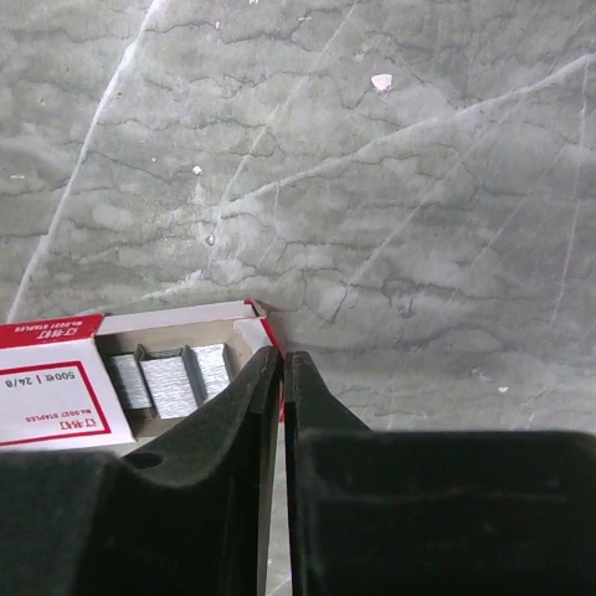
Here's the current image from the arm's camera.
finger-to-box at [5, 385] gap = 7.5 cm
